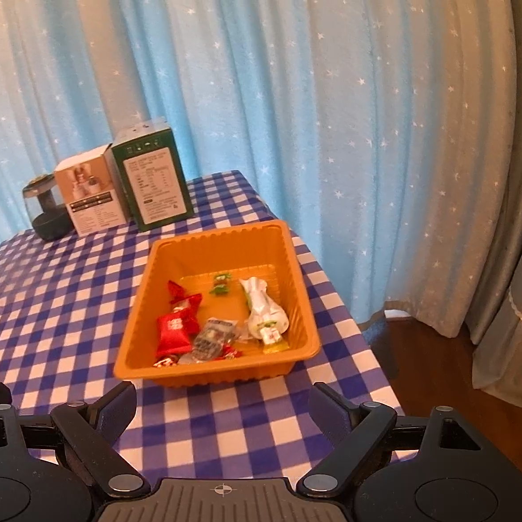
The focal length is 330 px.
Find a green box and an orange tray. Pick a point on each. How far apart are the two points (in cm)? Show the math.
Green box: pixel (143, 157), depth ≈ 59.9 cm
Orange tray: pixel (257, 249), depth ≈ 51.8 cm
Gap across the image ≈ 29.4 cm
Depth gap = 59.9 − 51.8 = 8.1 cm
Straight-line distance = √(gap across the image² + depth gap²) = √(29.4² + 8.1²) = 30.5 cm
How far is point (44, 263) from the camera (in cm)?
70.1
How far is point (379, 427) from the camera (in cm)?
7.7
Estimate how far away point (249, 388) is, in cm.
36.8
